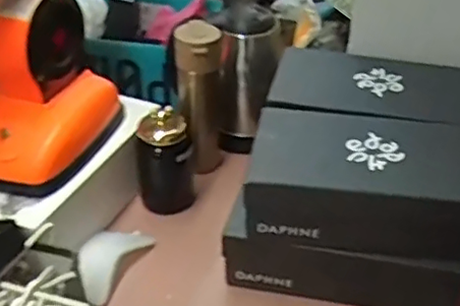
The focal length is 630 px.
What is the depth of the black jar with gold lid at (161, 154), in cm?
91.2
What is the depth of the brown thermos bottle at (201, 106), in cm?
95.2
